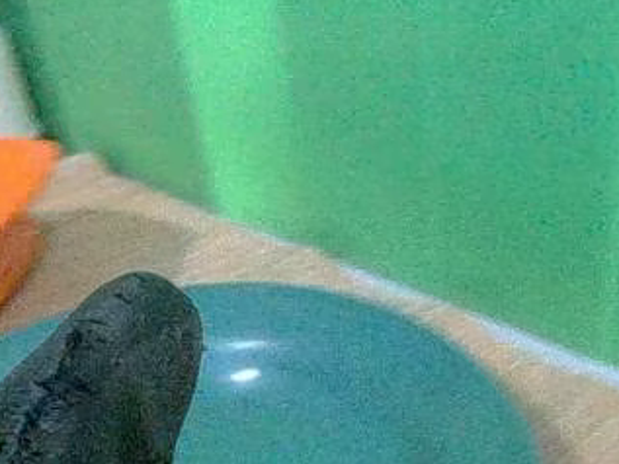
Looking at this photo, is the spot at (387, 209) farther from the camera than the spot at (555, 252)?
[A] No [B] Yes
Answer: B
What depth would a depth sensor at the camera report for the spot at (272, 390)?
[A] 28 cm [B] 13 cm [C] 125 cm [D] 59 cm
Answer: A
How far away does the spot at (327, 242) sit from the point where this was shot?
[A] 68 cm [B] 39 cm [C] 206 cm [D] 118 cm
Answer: B
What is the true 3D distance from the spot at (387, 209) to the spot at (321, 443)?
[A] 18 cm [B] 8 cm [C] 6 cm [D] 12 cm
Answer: D
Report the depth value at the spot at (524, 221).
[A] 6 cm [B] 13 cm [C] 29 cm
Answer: C
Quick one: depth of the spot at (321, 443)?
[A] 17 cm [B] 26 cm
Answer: B
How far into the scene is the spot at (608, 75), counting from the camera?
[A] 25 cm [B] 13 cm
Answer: A
